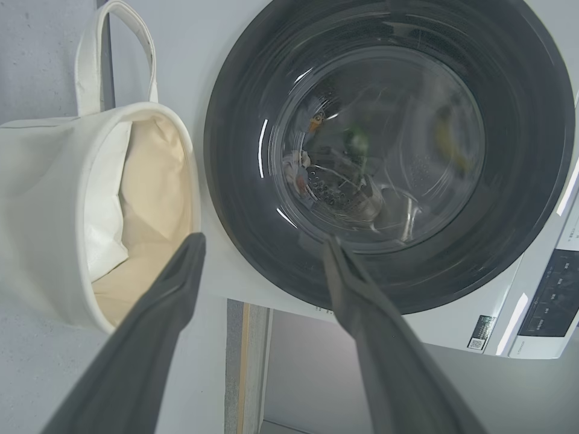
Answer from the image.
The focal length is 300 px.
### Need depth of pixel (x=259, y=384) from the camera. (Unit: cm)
163.4 centimeters.

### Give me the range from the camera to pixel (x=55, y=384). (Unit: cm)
50.7 centimeters.

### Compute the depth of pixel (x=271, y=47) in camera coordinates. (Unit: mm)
383 millimeters.

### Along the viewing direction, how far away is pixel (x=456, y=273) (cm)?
42.6 centimeters.

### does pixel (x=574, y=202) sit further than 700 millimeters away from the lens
No.

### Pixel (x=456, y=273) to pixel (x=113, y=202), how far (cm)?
54.4 centimeters.

